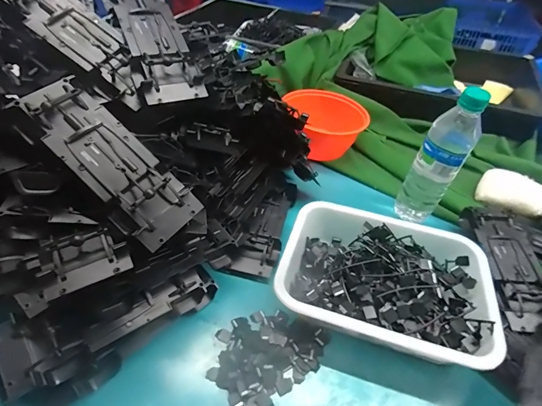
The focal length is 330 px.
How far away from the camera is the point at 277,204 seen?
1.772ft

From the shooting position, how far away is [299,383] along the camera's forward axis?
35.8 centimetres

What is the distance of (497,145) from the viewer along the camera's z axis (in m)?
0.70

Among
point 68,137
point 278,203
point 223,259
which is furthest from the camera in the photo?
point 278,203

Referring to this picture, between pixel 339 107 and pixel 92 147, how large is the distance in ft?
1.68

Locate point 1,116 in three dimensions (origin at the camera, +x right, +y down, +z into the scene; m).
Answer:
(-0.256, -0.082, 0.314)

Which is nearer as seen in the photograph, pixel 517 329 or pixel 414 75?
pixel 517 329

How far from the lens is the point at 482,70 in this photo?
34.34 inches

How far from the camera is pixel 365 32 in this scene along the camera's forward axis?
0.82 metres

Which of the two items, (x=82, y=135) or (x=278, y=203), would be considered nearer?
(x=82, y=135)

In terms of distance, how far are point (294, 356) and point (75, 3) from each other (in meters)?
0.47

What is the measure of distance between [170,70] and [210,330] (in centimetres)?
31.9

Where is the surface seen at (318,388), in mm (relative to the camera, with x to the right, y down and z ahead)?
(51, 200, 355)

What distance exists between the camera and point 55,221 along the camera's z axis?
1.050ft

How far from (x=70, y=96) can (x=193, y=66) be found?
149 mm

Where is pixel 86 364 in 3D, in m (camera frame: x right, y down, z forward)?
(-0.182, 0.159, 0.325)

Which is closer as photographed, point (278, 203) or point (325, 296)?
point (325, 296)

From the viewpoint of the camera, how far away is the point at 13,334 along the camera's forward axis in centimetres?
30.7

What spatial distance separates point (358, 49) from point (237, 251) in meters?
0.62

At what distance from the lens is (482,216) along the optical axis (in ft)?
1.64

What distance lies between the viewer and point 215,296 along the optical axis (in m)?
0.43

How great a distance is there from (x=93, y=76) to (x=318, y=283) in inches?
14.34

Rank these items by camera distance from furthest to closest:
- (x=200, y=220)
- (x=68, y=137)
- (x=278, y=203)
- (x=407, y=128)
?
(x=407, y=128) → (x=278, y=203) → (x=200, y=220) → (x=68, y=137)
